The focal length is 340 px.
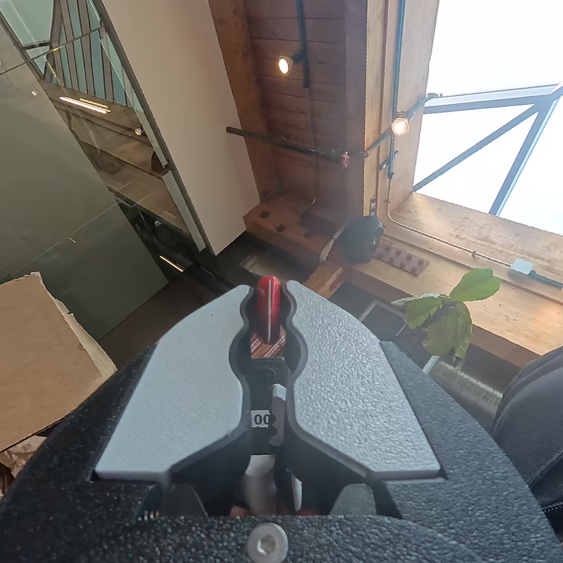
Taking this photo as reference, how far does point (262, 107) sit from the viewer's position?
327.7 cm

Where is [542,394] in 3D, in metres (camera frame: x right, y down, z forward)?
(0.251, 0.112, 0.330)

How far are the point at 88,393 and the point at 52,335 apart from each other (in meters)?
0.130

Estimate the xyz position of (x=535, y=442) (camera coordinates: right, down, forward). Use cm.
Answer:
(22.4, 14.6, 29.8)

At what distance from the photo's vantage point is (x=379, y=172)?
280.1cm

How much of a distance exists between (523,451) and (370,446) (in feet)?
1.095

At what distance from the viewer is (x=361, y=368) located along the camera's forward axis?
8.5 cm

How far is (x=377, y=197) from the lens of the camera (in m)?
2.952

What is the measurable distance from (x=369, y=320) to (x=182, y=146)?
2.111 meters

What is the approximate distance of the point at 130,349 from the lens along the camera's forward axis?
416.8 centimetres

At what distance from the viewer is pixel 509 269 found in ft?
8.777

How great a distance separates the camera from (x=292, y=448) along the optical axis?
0.071m

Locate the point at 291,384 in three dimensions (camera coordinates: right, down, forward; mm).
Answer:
(2, 25, 80)

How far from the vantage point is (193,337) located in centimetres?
9.5

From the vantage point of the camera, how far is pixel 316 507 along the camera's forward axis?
20.4 cm
